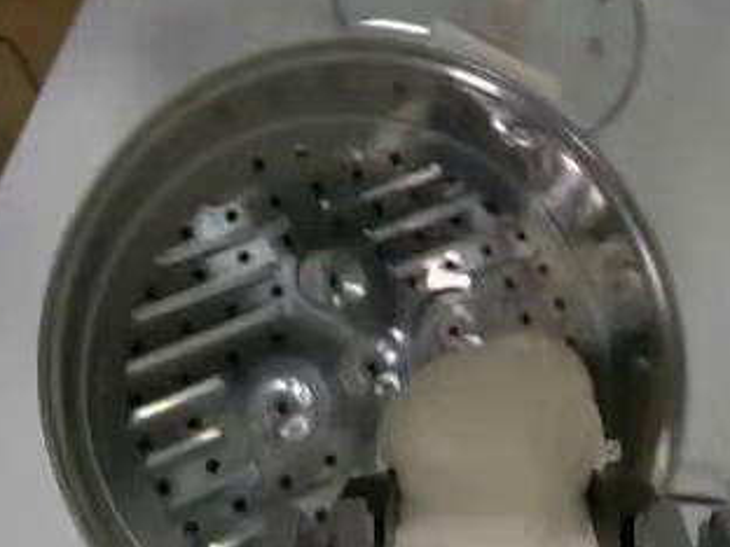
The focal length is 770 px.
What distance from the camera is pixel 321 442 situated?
1.302 ft

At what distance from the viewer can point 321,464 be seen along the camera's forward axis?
39.5 centimetres

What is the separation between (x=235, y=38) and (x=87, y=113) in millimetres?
123

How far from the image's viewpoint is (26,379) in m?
0.52

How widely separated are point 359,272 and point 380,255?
0.01 metres

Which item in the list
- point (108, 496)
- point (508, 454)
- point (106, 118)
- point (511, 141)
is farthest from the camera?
point (106, 118)

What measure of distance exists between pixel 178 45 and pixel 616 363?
40.3 centimetres

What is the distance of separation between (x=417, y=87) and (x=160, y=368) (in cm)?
19.6

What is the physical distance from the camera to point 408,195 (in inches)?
17.45

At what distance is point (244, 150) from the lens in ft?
1.41

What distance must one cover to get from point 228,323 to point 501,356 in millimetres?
199

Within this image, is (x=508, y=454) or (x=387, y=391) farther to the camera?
(x=387, y=391)

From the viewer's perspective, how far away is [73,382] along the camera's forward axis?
1.131 ft

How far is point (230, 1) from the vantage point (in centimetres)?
61.8

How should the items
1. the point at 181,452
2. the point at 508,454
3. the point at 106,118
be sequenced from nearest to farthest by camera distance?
the point at 508,454
the point at 181,452
the point at 106,118

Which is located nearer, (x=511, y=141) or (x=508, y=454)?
(x=508, y=454)

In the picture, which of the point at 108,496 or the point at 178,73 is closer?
the point at 108,496

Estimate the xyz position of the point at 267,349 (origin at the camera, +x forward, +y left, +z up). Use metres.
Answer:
(0.404, 0.049, -0.040)

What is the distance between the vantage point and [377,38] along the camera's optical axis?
1.279 ft

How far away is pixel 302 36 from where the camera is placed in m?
0.62

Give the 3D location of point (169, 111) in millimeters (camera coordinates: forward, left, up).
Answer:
(353, 84, 71)

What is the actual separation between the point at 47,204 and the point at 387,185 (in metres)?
0.25

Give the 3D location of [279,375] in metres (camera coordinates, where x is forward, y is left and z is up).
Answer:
(0.401, 0.042, -0.053)
